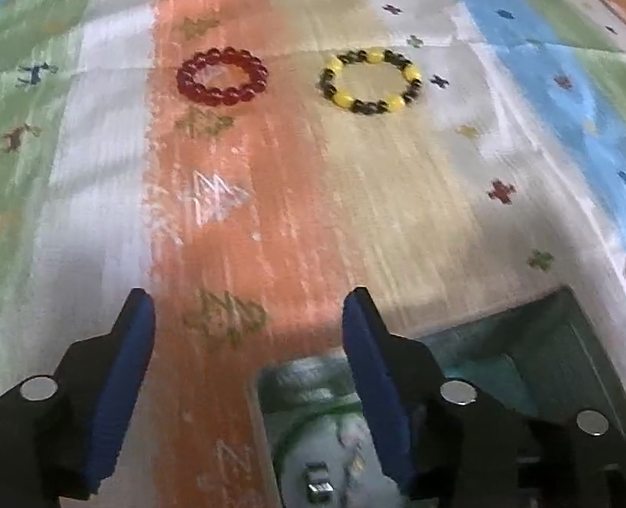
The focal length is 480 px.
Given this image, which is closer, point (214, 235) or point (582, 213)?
point (214, 235)

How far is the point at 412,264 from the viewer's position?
268 millimetres

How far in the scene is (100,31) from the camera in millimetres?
366

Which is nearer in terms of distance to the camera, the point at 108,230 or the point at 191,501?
the point at 191,501

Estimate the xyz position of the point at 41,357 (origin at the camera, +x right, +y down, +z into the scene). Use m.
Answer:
(-0.131, 0.056, 0.204)

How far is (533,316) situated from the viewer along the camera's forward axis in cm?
19.7

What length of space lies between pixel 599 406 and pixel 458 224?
0.149 metres

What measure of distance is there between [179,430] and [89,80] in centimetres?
27.7

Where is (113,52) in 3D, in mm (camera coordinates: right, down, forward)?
(-168, -169, 351)

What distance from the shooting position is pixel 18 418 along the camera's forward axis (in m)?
0.063

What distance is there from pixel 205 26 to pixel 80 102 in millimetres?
140

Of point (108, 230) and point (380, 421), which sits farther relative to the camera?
point (108, 230)

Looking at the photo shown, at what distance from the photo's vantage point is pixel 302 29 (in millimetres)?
387

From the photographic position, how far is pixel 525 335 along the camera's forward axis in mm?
213

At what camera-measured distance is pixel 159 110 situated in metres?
0.317

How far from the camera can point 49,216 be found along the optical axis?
0.253 metres

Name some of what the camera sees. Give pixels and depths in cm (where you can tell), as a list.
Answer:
- yellow-and-black bead bracelet (368, 80)
- red bead bracelet (222, 75)
- green bangle (291, 448)
- grey metal box (590, 362): 17.5 cm

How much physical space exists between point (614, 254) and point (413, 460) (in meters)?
0.281
